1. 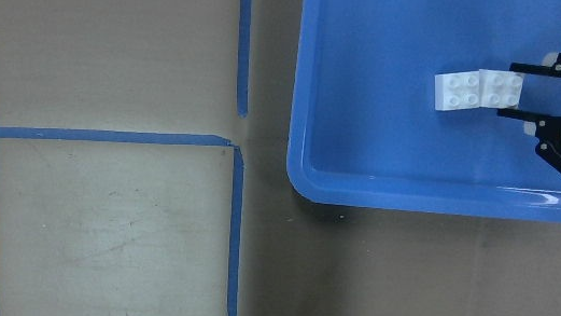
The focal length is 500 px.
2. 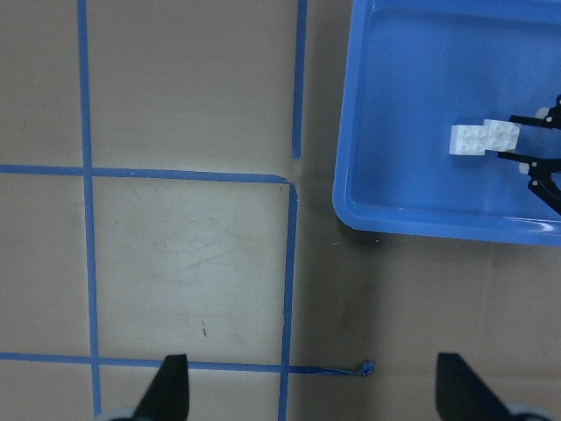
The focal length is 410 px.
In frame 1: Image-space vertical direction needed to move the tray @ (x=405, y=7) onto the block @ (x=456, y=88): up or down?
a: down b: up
a
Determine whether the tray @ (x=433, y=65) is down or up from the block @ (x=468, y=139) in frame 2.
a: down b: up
b
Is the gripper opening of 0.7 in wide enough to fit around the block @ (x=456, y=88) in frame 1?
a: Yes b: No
b
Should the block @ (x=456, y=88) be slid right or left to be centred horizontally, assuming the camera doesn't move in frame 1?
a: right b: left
b
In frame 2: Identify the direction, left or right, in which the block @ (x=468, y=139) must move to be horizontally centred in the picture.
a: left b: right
a
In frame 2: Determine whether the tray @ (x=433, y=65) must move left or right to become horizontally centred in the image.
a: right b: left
b
